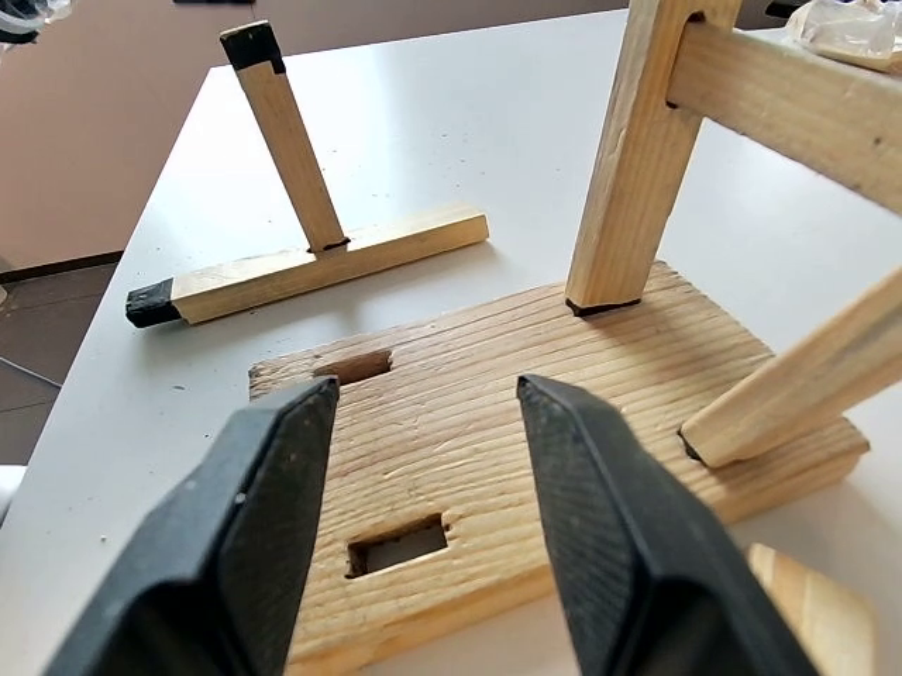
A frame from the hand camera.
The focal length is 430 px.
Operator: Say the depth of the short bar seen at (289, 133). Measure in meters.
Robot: It's 0.235 meters away.
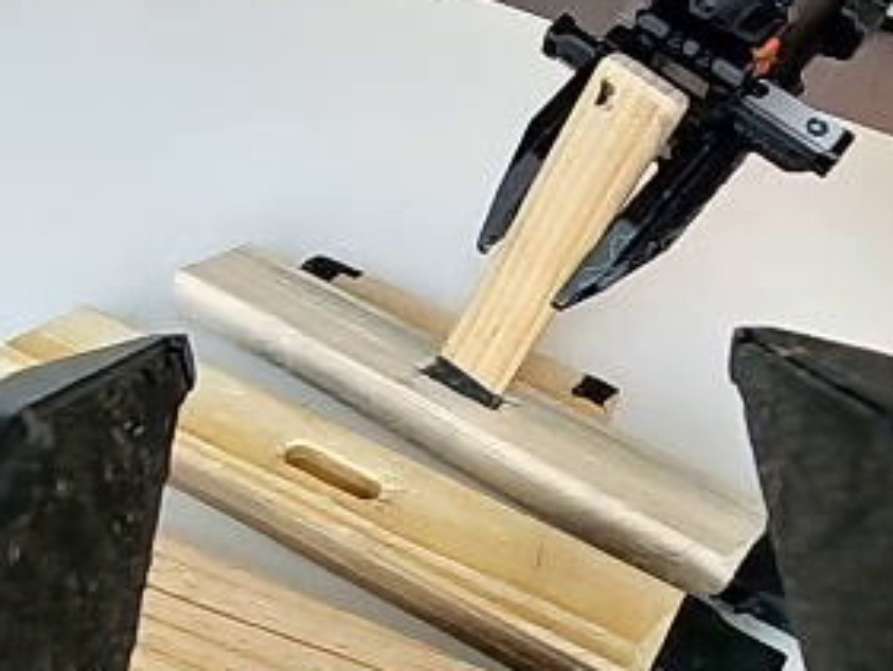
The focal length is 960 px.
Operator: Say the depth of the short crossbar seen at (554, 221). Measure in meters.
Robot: It's 0.281 meters away.
